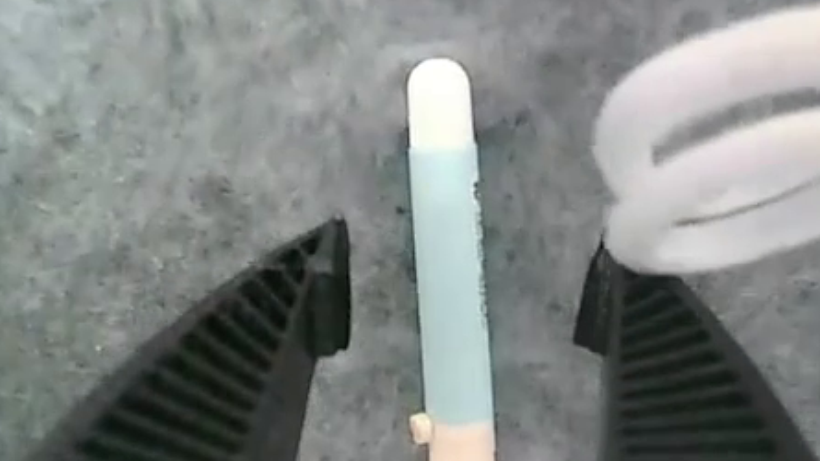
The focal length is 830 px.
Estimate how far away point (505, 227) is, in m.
0.151
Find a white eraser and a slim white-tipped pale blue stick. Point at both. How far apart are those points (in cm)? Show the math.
White eraser: pixel (437, 83), depth ≈ 14.5 cm
Slim white-tipped pale blue stick: pixel (454, 425), depth ≈ 14.6 cm
Gap across the image ≈ 6.0 cm
Depth gap = 14.6 − 14.5 = 0.1 cm
Total distance = √(gap across the image² + depth gap²) = √(6.0² + 0.1²) = 6.0 cm
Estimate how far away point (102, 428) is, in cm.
8.7
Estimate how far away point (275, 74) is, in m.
0.150
